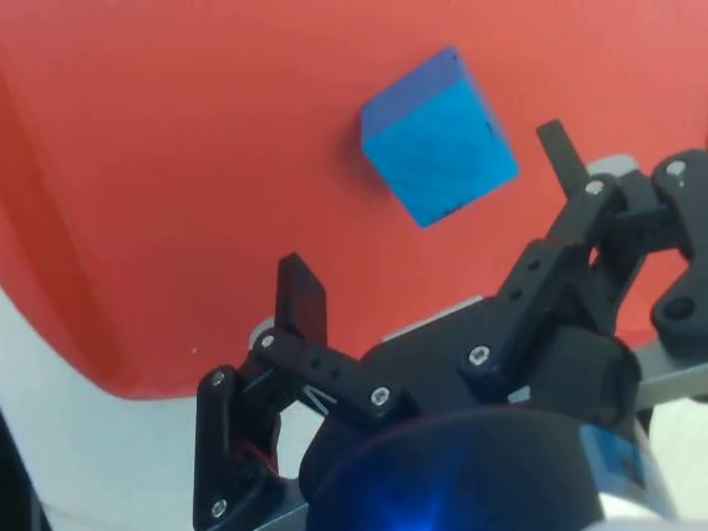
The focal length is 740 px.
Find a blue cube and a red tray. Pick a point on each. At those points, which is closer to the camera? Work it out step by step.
Blue cube: at (438, 137), depth ≈ 30.4 cm
Red tray: at (144, 172), depth ≈ 37.4 cm
Compare the depths: 30.4 < 37.4
Closer to the camera: blue cube
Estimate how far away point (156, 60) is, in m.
0.341
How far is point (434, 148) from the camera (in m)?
0.307
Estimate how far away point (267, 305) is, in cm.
41.8
